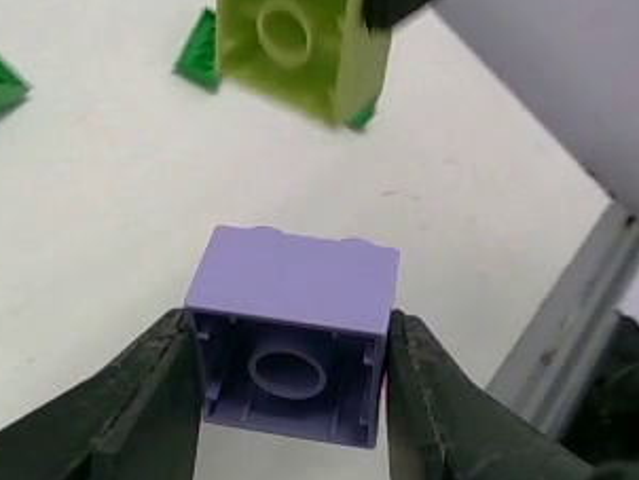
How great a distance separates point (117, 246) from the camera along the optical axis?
0.47 meters

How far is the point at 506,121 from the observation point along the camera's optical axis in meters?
0.74

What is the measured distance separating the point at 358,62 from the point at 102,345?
0.30 m

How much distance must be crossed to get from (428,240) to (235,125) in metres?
0.16

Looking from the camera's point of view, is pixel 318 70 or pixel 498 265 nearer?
pixel 318 70

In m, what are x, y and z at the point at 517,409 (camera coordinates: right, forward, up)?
(0.135, 0.563, -0.115)

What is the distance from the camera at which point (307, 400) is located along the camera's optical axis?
0.474 ft

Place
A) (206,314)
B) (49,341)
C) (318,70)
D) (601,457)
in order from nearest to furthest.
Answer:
1. (206,314)
2. (318,70)
3. (49,341)
4. (601,457)

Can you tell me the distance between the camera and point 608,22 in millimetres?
753

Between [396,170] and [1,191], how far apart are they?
29.3 centimetres

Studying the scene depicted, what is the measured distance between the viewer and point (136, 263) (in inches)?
18.38

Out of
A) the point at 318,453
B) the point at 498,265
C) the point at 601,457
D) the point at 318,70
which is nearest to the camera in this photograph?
the point at 318,70

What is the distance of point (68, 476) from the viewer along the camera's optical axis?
7.6 cm

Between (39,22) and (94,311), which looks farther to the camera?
(39,22)

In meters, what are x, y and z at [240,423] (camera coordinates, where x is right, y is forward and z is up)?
(-0.014, 0.148, -0.033)

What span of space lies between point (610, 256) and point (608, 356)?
131 mm

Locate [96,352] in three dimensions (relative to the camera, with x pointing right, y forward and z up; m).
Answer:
(-0.114, 0.427, -0.058)

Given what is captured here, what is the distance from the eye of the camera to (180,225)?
0.50m

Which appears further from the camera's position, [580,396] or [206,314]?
[580,396]

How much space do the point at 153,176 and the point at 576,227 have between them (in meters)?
0.39

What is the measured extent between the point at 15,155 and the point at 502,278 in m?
0.36

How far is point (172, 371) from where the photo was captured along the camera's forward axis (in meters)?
0.12

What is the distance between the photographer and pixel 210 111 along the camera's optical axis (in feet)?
1.83
